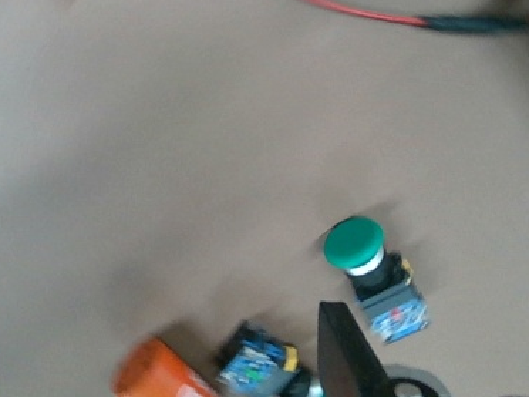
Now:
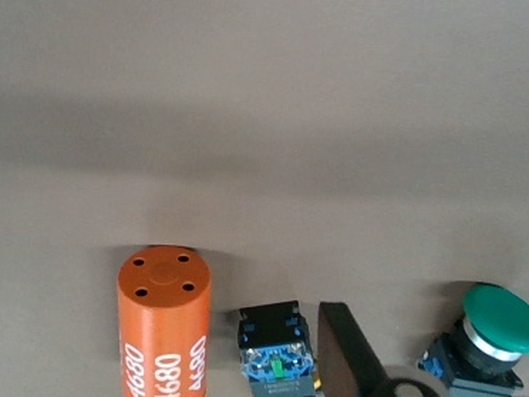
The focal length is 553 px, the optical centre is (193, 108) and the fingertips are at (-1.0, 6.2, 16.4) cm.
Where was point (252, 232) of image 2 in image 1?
[178, 296]
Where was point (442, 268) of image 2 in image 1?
[303, 236]
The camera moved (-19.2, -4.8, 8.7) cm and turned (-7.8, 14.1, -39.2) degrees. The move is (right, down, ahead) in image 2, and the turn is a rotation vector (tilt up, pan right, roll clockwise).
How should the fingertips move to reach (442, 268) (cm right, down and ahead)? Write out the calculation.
In image 1: (303, 236)
Lens distortion: small
With the camera's turn undone = (303, 236) rotated by (7.8, -14.1, 39.2) degrees = (96, 159)
Parallax in x = 96 - 442 = -346 px
Pixels from centre = 96 - 193 = -97 px
Depth = (focal length · move right - pixels from centre · move ahead) / parallax = (553 · (-19.2) - (-97) · 8.7) / (-346) = (-10617.6 - (-843.9)) / (-346) = -9773.7 / (-346) = 28.2 cm
Right of the camera = (x - centre x) · depth / focal length = (442 - 193) · 28.2 / 553 = 12.7 cm
Down from the camera = (y - centre y) · depth / focal length = (268 - 108) · 28.2 / 553 = 8.2 cm
Offset = (right, down, depth) - fingertips = (12.7, 8.2, 28.2) - (-1.0, 6.2, 16.4) = (13.7, 2.0, 11.8) cm
Is that point where the fingertips would close? no
